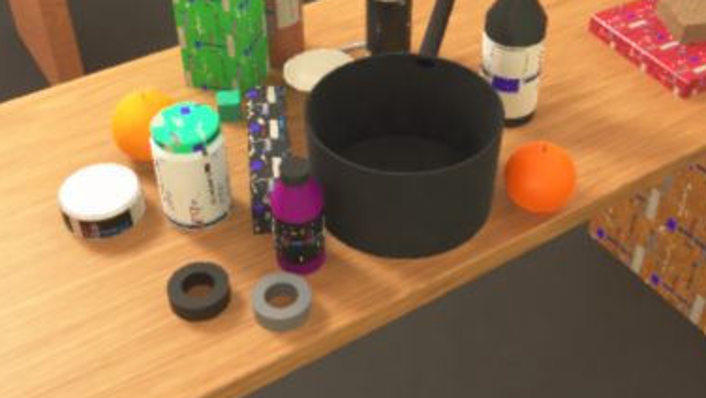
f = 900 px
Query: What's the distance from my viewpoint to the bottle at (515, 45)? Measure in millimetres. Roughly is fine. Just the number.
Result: 977
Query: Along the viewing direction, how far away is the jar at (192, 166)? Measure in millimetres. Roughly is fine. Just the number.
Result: 874
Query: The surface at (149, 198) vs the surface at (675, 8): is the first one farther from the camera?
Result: no
